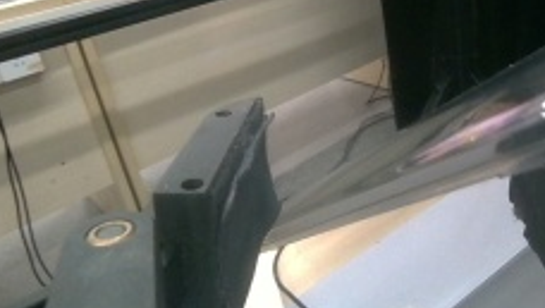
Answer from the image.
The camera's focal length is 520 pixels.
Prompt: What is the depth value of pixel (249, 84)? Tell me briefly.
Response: Estimated at 1.56 m.

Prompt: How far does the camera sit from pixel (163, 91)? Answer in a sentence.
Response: That's 1.42 m.

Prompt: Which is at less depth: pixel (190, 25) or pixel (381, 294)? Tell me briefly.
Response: Pixel (381, 294), it seems.

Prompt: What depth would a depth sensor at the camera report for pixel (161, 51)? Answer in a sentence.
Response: Pixel (161, 51) sits about 1.38 m away.

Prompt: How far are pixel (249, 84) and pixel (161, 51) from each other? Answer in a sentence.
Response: My estimate is 0.29 m.

